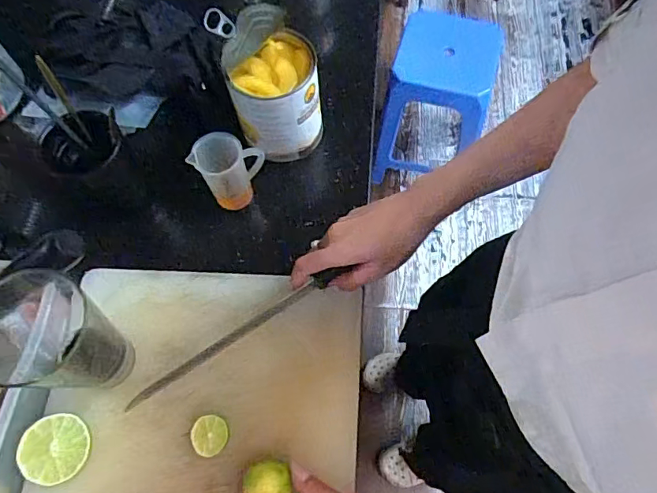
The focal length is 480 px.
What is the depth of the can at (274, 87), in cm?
54.5
